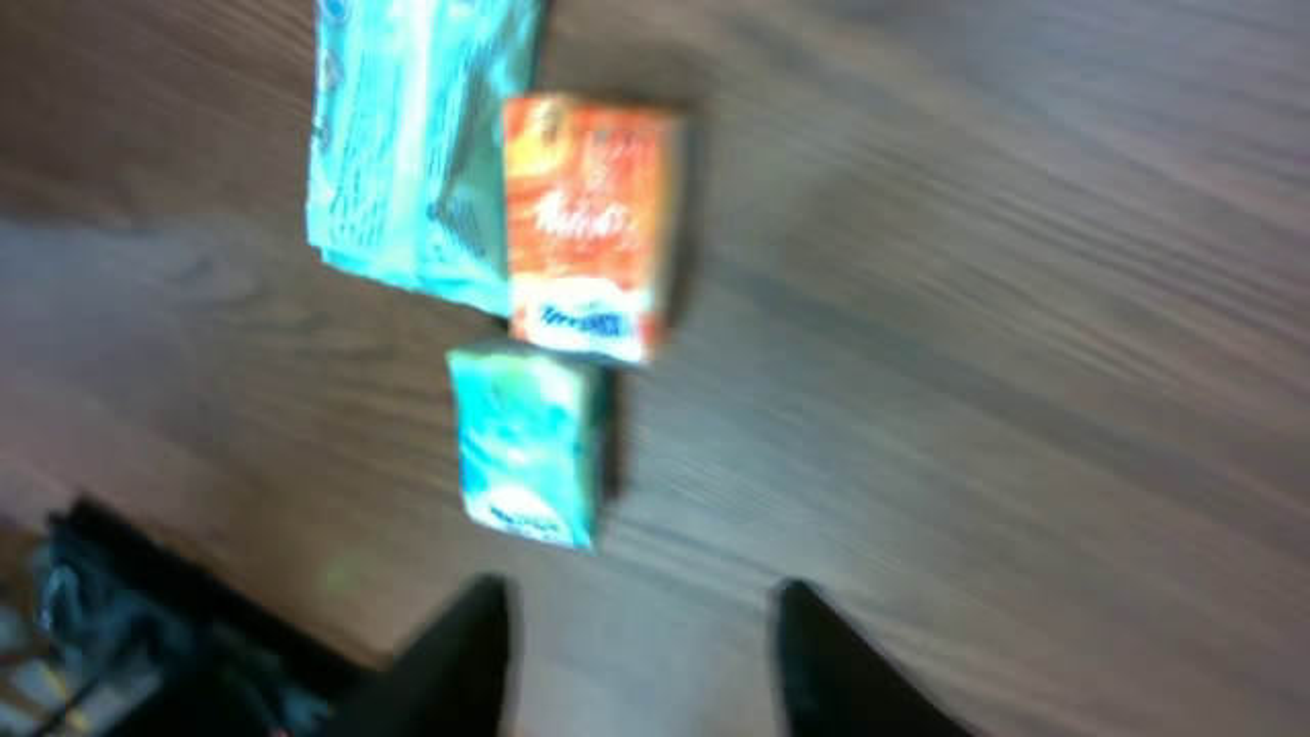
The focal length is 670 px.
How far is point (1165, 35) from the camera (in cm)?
15.6
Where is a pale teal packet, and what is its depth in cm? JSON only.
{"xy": [424, 60], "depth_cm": 19.0}
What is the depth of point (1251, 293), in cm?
16.9
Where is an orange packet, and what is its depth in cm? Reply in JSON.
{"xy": [594, 152], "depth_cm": 18.4}
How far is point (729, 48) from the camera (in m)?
0.188
